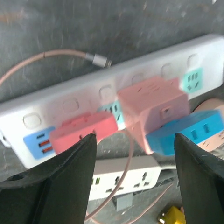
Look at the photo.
axial distance tip to the pink block at (153, 105) (meters): 0.05
TCP approach offset of the strip at (76, 95) (meters): 0.07
the pink block at (153, 105) sideways correction (meters; count right as positive): +0.02
